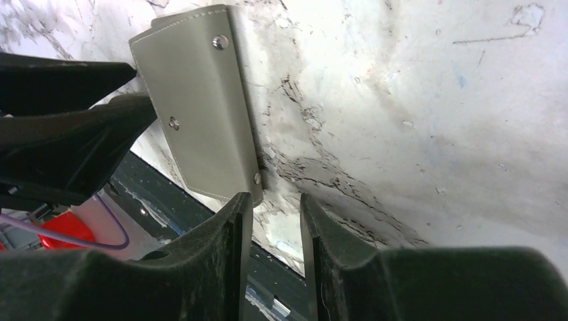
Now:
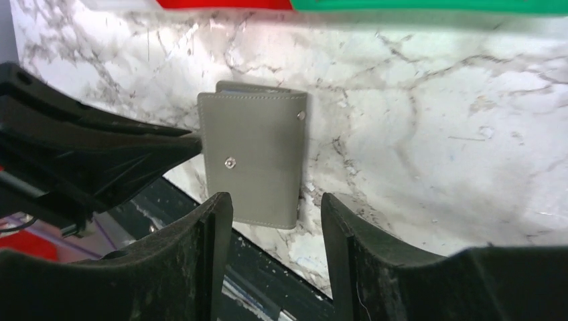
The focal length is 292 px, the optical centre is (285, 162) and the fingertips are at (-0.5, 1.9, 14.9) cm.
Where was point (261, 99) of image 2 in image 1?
[173, 26]
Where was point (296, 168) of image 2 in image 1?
[243, 124]
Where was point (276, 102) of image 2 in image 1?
[187, 25]
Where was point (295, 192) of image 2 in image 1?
[249, 158]
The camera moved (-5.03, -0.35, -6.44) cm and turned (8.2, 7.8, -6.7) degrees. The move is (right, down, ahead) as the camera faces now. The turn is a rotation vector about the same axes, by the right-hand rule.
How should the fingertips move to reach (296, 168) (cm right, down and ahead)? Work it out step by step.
Match in image 1: (243, 124)
Lens distortion: small
With the camera's turn undone = (243, 124) rotated by (-8.2, -7.8, 6.7) degrees = (204, 158)
Parallax in x = 204 - 296 = -92 px
Pixels from centre = 204 - 285 = -81 px
Depth = (focal length * move right - pixels from centre * move ahead) / parallax = (292 * (-5.03) - (-81) * (-6.44)) / (-92) = (-1468.76 - 521.64) / (-92) = -1990.4 / (-92) = 21.6 cm
Right of the camera = (x - centre x) * depth / focal length = (296 - 285) * 21.6 / 292 = 0.8 cm
Down from the camera = (y - centre y) * depth / focal length = (168 - 162) * 21.6 / 292 = 0.4 cm
From the fingertips = (right, down, depth) - fingertips = (0.8, 0.4, 21.6) - (-0.5, 1.9, 14.9) = (1.3, -1.5, 6.7) cm
Would closing now pinch that exact spot? no
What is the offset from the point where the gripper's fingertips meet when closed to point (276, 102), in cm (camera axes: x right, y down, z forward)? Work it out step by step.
Match in image 1: (187, 25)
Lens distortion: small
With the camera's turn undone = (187, 25) rotated by (-8.2, -7.8, 6.7) degrees = (162, 55)
Parallax in x = 162 - 276 = -114 px
Pixels from centre = 162 - 285 = -123 px
Depth = (focal length * move right - pixels from centre * move ahead) / parallax = (292 * (-5.03) - (-123) * (-6.44)) / (-114) = (-1468.76 - 792.12) / (-114) = -2260.88 / (-114) = 19.8 cm
Right of the camera = (x - centre x) * depth / focal length = (276 - 285) * 19.8 / 292 = -0.6 cm
Down from the camera = (y - centre y) * depth / focal length = (102 - 162) * 19.8 / 292 = -4.1 cm
From the fingertips = (right, down, depth) - fingertips = (-0.6, -4.1, 19.8) - (-0.5, 1.9, 14.9) = (-0.1, -6.0, 4.9) cm
Would closing now pinch that exact spot? no
